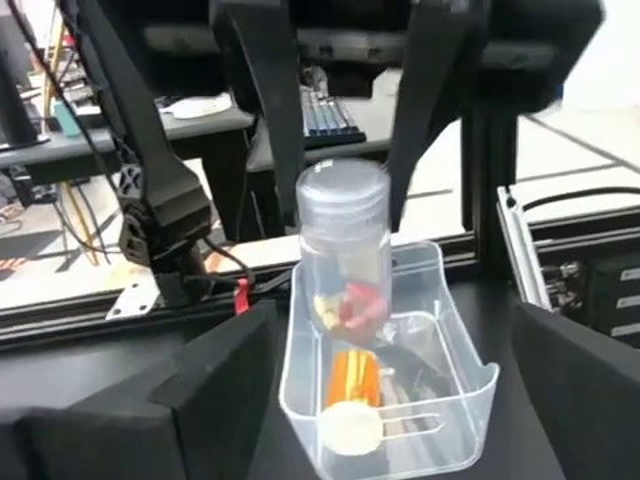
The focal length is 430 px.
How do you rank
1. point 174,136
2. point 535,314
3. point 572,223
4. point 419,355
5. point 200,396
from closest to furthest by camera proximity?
point 200,396 → point 535,314 → point 419,355 → point 572,223 → point 174,136

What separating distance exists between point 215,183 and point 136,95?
432 mm

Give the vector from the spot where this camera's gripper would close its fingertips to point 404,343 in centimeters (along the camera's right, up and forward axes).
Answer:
(6.0, -7.7, 29.2)

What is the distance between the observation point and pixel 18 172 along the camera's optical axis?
777 millimetres

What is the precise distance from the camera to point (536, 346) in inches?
3.48

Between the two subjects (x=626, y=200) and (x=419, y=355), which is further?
(x=626, y=200)

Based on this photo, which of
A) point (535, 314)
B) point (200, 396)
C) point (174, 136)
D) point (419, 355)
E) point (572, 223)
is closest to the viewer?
point (200, 396)

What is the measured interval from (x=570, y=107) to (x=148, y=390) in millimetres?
4065

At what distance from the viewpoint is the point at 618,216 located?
0.49 metres

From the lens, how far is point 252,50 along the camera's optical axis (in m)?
0.16

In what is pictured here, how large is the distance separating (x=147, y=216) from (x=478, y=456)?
1.209 ft

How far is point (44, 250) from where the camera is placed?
8.152ft

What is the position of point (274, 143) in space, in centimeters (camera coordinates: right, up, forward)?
(-1.7, 3.7, 16.8)

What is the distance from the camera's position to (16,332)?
20.78 inches

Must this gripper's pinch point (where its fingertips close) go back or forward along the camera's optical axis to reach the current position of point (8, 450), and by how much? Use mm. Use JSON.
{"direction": "back", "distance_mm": 70}

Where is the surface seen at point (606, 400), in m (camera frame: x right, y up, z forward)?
(0.047, -0.027, 0.067)

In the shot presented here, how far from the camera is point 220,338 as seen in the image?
84 millimetres

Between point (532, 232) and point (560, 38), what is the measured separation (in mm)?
386

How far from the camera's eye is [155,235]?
18.05 inches

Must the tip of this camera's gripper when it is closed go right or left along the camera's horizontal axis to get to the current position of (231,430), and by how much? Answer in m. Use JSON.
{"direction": "left", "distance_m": 0.035}

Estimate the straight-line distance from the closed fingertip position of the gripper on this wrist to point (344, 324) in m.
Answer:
0.06

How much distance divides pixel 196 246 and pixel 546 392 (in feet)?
1.48

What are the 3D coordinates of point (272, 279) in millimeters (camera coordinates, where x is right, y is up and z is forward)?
(-57, -49, 543)

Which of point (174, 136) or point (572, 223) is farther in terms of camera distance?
point (174, 136)

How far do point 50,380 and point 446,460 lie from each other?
0.40 m

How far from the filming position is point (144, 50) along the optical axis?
0.18 metres
